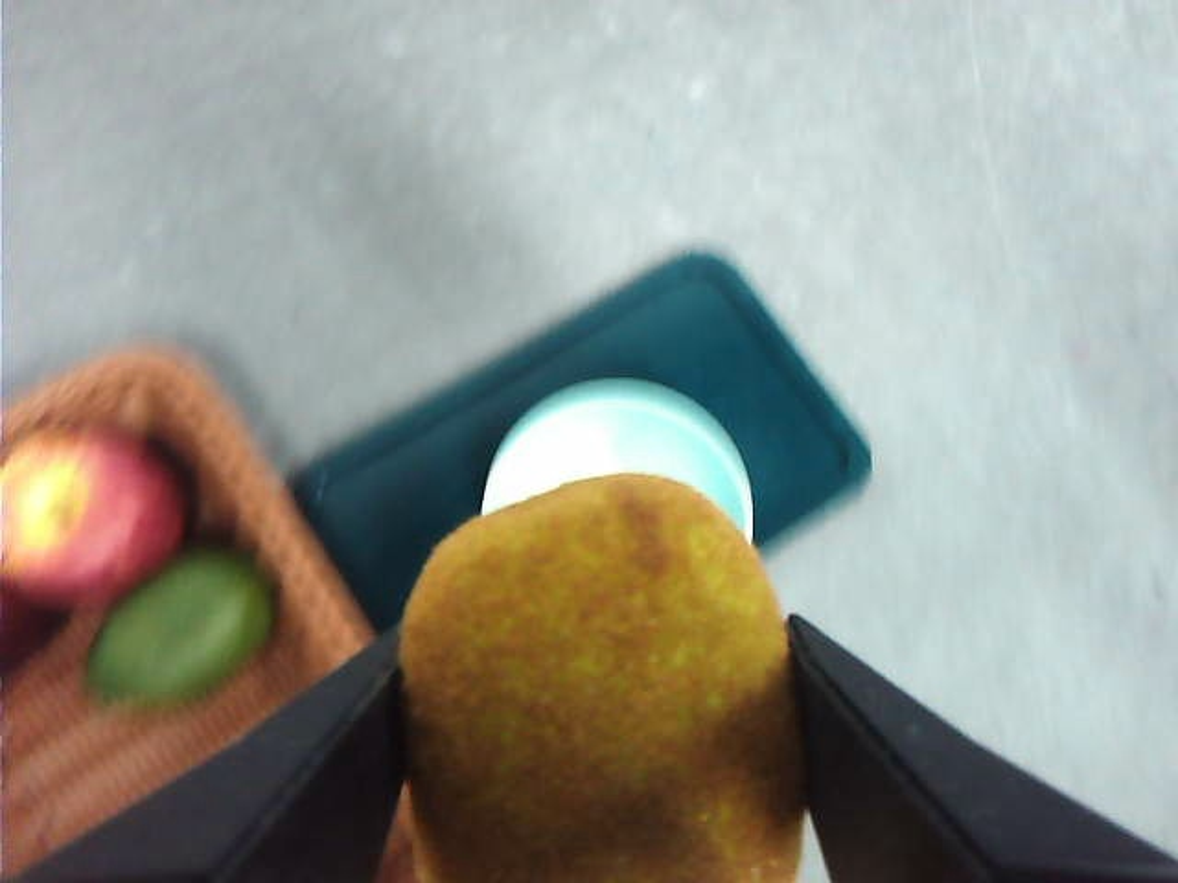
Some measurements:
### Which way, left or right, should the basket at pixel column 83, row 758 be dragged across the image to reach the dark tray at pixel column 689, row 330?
right

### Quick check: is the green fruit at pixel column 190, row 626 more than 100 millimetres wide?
no

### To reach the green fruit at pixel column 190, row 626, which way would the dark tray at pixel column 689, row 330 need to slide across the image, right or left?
left

